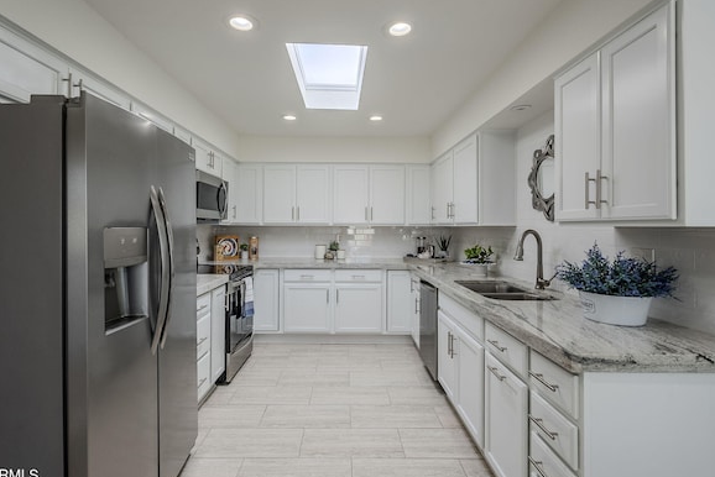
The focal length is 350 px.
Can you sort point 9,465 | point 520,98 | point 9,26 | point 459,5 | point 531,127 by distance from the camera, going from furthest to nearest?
point 531,127
point 520,98
point 459,5
point 9,26
point 9,465

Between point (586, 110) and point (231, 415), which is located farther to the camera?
point (231, 415)

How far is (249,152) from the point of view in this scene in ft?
14.7

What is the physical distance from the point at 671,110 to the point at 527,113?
1459 millimetres

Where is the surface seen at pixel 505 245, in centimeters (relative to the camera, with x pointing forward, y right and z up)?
(327, 134, -6)

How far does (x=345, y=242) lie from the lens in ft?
15.7

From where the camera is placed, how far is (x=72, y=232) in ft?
3.68

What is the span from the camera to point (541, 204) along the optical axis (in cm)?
262

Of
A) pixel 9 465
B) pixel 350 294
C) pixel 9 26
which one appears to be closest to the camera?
pixel 9 465

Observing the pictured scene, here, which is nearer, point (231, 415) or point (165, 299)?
point (165, 299)

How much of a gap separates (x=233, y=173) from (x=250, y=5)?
2600 millimetres

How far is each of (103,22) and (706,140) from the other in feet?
9.19

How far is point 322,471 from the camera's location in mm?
1963

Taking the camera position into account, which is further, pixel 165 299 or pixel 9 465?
pixel 165 299

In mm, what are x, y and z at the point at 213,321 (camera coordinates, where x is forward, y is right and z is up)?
(2771, -1143, -659)

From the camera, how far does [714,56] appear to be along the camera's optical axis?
1.21 metres

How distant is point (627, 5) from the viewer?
1.40 meters

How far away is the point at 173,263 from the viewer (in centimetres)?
165

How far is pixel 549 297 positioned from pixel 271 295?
2.91m

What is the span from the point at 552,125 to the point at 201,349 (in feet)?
9.69

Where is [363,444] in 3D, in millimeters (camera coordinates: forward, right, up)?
(2218, 32, -1278)

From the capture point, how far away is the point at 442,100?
10.7 ft

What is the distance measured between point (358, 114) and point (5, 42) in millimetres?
2718
